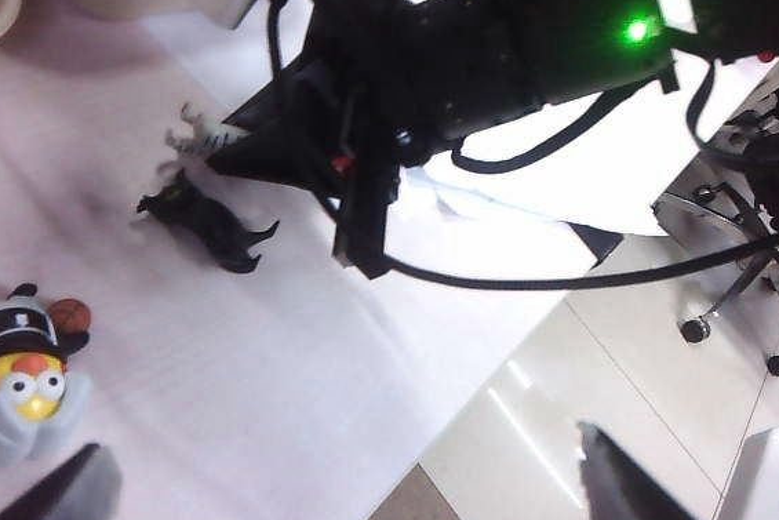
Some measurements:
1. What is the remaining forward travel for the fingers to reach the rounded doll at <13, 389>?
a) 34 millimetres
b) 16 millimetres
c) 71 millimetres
c) 71 millimetres
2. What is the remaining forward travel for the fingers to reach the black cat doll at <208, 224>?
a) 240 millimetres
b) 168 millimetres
b) 168 millimetres
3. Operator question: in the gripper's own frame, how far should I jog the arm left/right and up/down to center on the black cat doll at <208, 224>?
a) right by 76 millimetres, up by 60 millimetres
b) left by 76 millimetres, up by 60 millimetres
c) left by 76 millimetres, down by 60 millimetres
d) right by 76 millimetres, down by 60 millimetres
c) left by 76 millimetres, down by 60 millimetres
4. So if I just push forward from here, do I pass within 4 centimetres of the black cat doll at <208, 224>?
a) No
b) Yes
a) No
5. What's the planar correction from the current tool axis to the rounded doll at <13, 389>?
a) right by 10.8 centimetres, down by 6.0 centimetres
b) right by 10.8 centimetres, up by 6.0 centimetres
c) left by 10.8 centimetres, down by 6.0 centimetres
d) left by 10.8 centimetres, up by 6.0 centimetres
c) left by 10.8 centimetres, down by 6.0 centimetres
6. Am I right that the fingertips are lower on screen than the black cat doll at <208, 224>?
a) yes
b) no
a) yes
